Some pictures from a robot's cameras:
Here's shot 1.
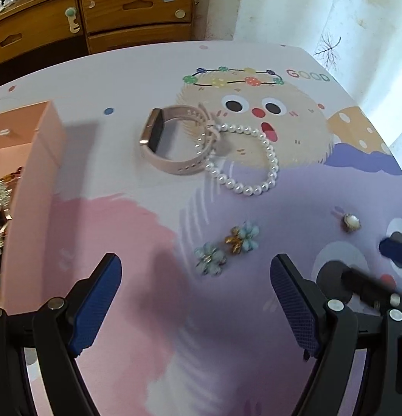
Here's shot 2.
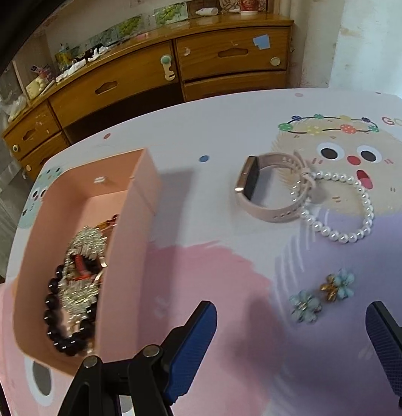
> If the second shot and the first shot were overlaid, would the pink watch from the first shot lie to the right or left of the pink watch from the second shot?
left
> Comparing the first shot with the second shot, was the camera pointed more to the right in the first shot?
yes
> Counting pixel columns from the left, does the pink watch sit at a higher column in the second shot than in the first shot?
yes
